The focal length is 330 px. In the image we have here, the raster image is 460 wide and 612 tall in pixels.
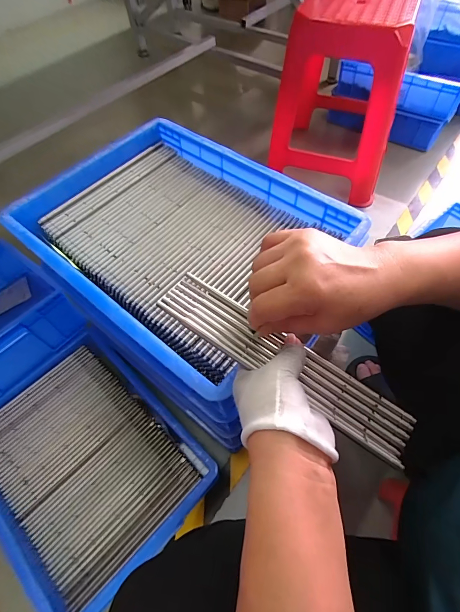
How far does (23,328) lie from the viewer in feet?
1.99

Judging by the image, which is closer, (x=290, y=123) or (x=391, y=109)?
(x=391, y=109)

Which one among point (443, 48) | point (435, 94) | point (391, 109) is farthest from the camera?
point (443, 48)

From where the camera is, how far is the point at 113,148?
515 millimetres

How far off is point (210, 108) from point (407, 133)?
0.85m

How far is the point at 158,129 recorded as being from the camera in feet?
1.81

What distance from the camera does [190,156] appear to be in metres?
0.55

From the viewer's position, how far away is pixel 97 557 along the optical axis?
1.724ft

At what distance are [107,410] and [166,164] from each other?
467 millimetres

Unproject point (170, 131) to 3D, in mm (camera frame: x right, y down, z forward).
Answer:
(-98, -291, 544)

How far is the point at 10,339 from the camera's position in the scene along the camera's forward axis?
1.994ft

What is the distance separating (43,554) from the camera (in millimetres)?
529

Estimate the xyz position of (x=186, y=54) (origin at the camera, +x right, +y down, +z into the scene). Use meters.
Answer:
(-0.167, -0.985, 1.274)

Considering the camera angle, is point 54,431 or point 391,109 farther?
point 391,109

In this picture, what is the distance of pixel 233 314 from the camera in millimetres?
313

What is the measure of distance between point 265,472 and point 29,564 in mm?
534

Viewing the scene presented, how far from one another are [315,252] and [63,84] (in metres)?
1.73

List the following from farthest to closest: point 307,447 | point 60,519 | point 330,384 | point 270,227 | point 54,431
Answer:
point 54,431 > point 60,519 > point 270,227 > point 330,384 > point 307,447

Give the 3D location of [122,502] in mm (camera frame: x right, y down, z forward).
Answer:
(-182, 336, 565)

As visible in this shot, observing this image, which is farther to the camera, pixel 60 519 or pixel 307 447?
pixel 60 519

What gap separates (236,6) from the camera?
162.4 cm

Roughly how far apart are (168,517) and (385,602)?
1.053 ft

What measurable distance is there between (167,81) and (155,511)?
144.0 cm
